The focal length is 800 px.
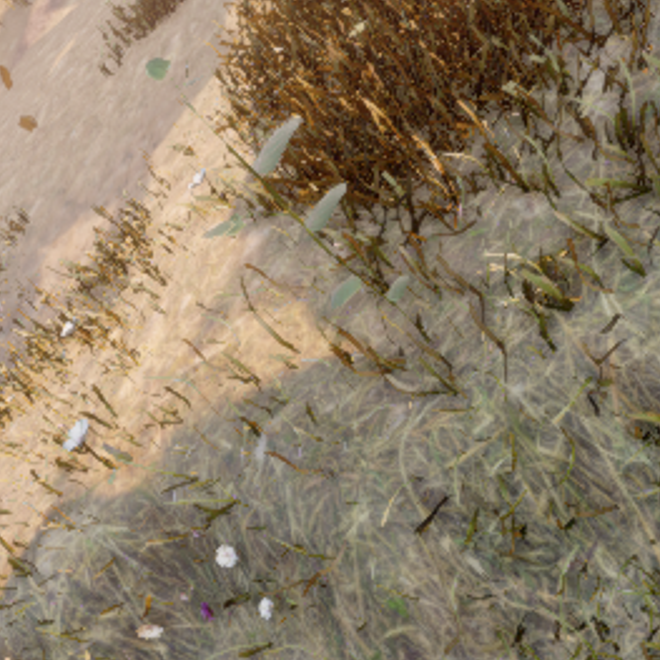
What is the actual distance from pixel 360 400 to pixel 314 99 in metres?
3.46

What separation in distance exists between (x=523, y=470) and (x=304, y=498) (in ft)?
4.00

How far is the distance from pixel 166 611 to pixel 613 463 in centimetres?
359

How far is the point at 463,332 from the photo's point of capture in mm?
4107

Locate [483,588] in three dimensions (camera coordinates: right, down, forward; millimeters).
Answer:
(735, 1259, 3735)

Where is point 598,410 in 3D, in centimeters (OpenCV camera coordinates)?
(109, 32, 317)

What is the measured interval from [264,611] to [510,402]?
193 cm

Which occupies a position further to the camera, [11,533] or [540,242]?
[11,533]

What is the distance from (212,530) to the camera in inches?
205

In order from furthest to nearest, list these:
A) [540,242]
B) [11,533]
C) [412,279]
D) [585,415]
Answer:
[11,533] > [412,279] > [540,242] > [585,415]

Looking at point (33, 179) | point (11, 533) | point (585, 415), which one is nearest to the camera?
point (585, 415)

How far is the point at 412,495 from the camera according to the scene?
375 centimetres

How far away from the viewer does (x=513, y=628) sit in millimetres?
3733

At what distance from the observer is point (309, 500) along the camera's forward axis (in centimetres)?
419

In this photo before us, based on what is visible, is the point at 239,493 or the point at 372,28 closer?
the point at 239,493

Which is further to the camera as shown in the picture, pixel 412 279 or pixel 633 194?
pixel 412 279

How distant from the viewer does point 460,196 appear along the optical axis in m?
4.94

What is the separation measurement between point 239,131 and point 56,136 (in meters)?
7.48

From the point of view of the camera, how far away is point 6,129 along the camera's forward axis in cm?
1912

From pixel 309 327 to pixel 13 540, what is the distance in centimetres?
289

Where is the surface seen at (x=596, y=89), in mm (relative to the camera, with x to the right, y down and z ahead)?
(1493, -1305, 4642)

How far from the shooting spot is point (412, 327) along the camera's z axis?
446 centimetres

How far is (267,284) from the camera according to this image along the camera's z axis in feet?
19.8
